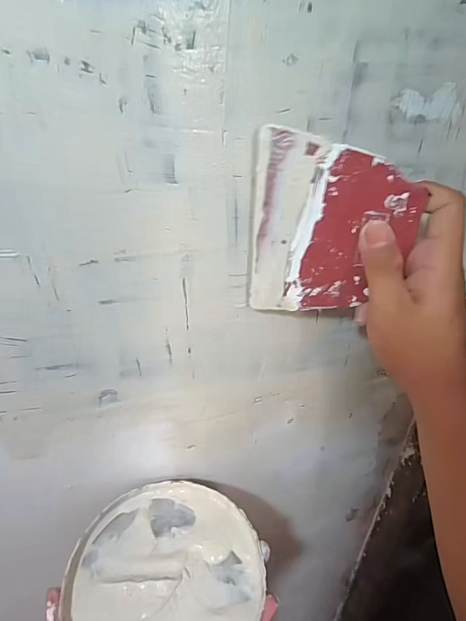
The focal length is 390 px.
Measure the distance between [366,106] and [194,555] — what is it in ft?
1.21

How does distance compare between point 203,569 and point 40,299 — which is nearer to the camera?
point 40,299

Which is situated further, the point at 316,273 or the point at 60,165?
the point at 316,273

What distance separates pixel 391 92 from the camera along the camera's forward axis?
0.811ft

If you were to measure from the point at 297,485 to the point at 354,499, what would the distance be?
0.12 metres

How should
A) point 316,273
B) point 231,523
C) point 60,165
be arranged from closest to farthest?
point 60,165, point 316,273, point 231,523

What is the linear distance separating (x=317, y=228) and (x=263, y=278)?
2.14 inches

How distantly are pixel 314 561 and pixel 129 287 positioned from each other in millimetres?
528

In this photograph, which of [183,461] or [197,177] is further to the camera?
[183,461]

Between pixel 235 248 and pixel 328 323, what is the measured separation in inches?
4.54

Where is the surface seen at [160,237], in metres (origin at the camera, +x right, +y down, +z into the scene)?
(-0.047, -0.048, 0.257)

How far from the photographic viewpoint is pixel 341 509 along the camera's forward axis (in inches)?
20.55

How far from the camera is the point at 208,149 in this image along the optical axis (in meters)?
0.24

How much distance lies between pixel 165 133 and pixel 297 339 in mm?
191

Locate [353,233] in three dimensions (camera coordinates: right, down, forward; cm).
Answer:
(7.9, -5.1, 25.0)

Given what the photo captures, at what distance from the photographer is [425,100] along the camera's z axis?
0.26 metres

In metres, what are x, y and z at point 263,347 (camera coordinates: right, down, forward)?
(0.027, 0.031, 0.329)

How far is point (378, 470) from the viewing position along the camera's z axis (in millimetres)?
492

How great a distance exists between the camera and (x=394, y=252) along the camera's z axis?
0.779ft

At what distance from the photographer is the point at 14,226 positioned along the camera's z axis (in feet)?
0.76

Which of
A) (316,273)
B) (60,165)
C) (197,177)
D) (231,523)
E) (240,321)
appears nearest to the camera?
(60,165)

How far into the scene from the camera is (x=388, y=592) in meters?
0.55

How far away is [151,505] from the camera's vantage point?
0.36 meters
